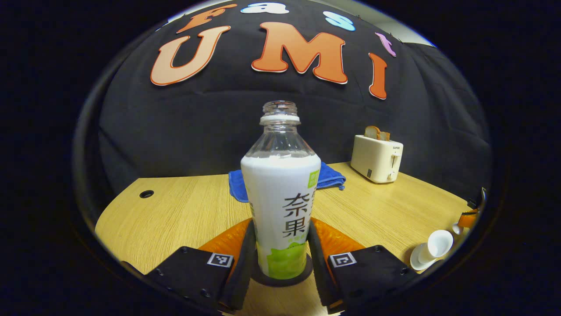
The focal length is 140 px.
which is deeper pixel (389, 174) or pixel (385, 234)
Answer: Pixel (389, 174)
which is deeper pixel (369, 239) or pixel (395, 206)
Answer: Pixel (395, 206)
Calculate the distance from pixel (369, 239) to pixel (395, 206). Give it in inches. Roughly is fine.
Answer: 4 in
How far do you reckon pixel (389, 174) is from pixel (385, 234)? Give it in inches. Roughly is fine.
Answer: 6 in
